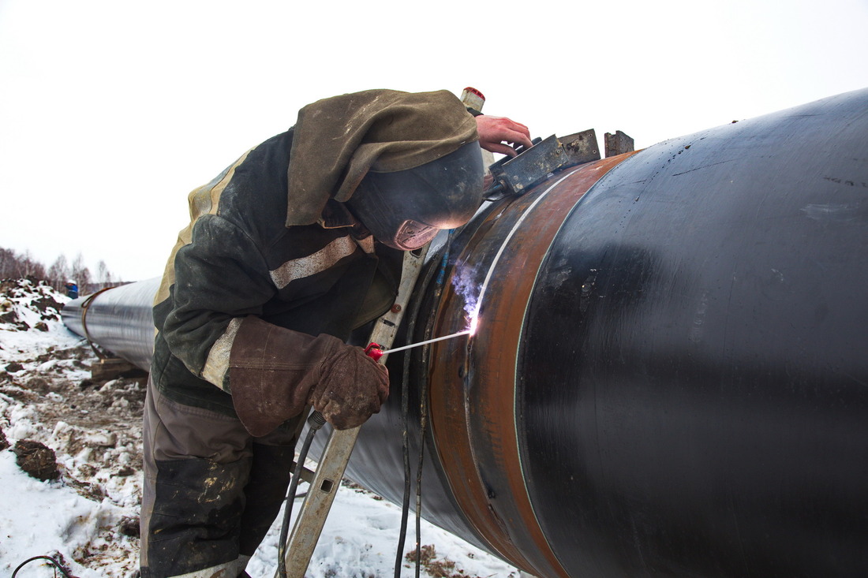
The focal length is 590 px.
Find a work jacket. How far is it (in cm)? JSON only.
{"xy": [260, 275], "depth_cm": 128.1}
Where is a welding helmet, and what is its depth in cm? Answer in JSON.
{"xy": [421, 198], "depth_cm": 121.3}
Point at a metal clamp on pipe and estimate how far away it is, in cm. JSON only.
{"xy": [540, 162], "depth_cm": 143.2}
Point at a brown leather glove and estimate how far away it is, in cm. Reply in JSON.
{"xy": [301, 377], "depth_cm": 125.9}
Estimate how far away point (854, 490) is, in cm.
72.0
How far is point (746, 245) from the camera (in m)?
0.843
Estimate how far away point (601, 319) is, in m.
0.955
